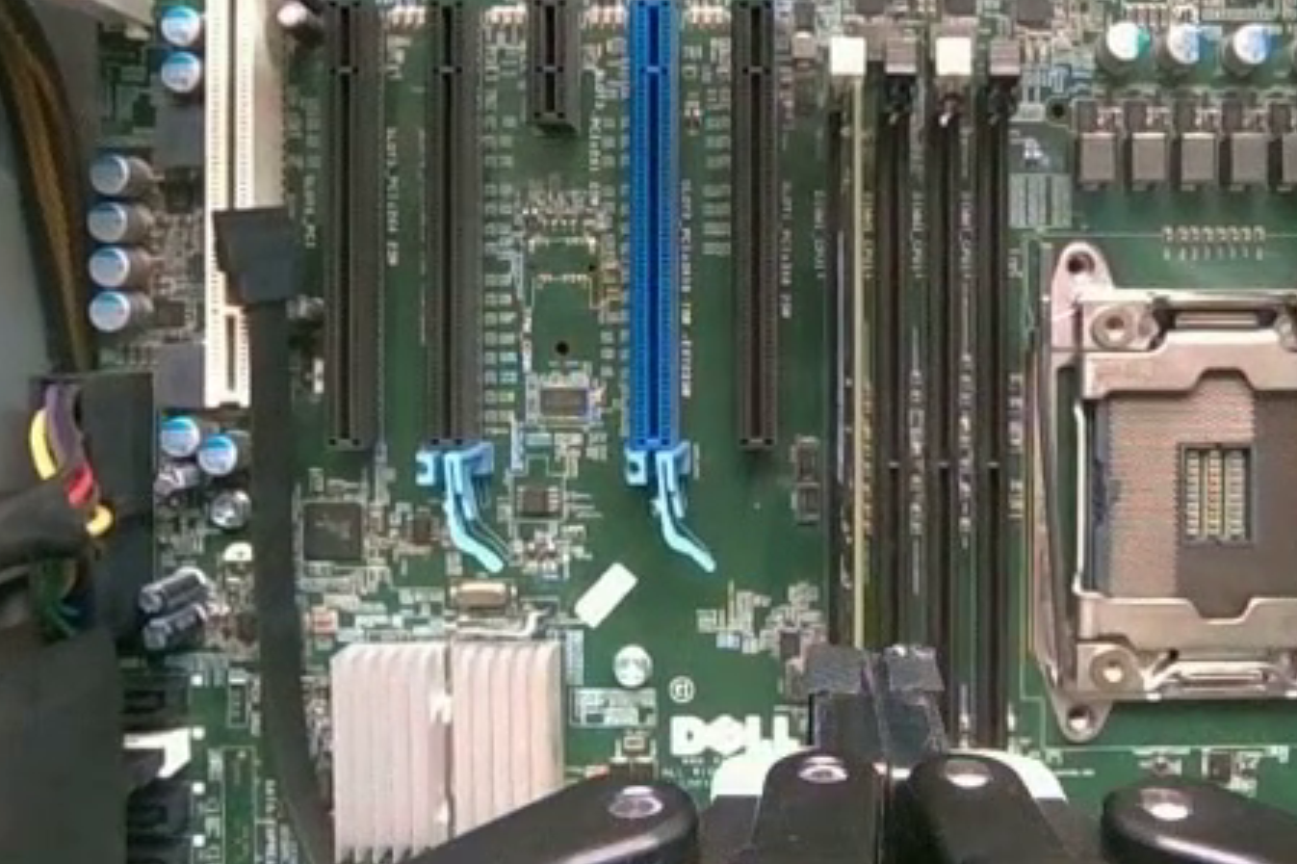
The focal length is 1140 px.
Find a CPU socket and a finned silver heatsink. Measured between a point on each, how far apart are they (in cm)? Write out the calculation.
CPU socket: pixel (1217, 426), depth ≈ 23.4 cm
Finned silver heatsink: pixel (446, 726), depth ≈ 22.7 cm
Offset in the image plane ≈ 16.8 cm
Depth offset = 23.4 - 22.7 = 0.7 cm
Straight-line distance = √(offset in the image plane² + depth offset²) = √(16.8² + 0.7²) = 16.8 cm
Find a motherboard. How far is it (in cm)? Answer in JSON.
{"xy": [856, 229], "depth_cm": 21.1}
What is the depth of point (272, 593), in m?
0.225
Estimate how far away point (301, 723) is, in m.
0.231
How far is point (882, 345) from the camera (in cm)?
23.3
